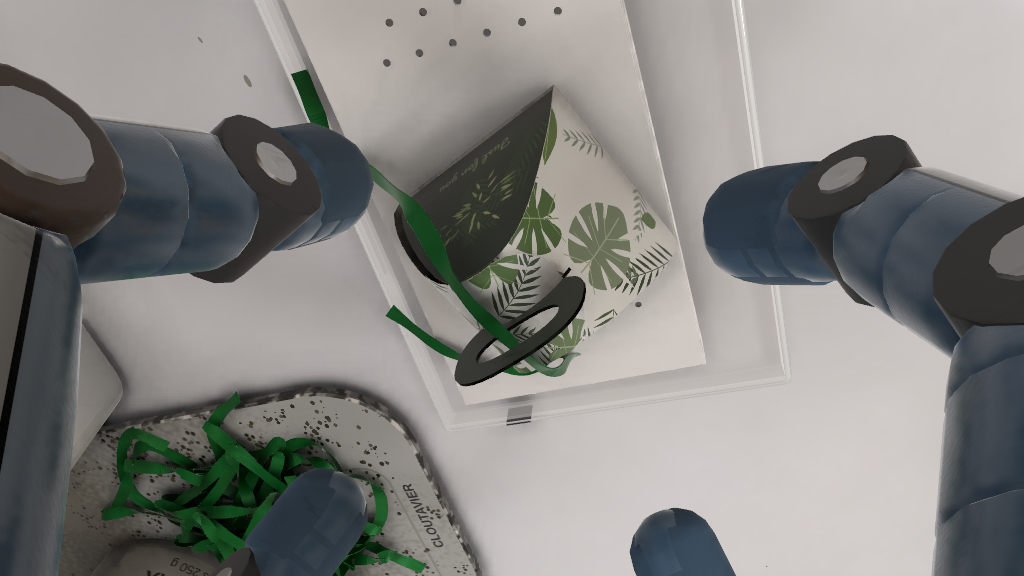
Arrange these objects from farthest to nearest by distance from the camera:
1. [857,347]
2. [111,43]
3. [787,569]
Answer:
[787,569], [857,347], [111,43]

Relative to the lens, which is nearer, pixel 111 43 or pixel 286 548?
pixel 286 548

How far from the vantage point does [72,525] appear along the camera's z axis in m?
0.413

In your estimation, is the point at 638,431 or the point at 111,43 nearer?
the point at 111,43

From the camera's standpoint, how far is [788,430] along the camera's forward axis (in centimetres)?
33.3

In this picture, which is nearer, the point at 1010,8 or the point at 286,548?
the point at 286,548

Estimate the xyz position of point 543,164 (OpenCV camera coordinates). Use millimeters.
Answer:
(9, -34, 213)

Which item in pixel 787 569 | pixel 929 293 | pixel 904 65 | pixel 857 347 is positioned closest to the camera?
pixel 929 293

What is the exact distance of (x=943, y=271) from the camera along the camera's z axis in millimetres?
87

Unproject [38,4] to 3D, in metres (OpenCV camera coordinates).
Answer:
(-0.165, -0.099, 0.266)

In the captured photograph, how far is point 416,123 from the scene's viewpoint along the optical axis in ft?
0.806

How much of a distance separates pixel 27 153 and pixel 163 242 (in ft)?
0.072

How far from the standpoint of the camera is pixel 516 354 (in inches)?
7.69

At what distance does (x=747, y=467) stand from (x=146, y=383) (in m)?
0.283

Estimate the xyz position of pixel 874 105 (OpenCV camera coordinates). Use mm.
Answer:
(121, -61, 254)

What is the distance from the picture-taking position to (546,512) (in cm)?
37.9

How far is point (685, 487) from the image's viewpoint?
359mm

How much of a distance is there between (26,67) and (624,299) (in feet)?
0.767

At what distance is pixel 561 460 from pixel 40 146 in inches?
11.92

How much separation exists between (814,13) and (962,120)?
0.064 m

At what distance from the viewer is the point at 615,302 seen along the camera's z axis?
221 millimetres

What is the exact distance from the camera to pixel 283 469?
0.363 metres

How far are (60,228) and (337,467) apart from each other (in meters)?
0.299
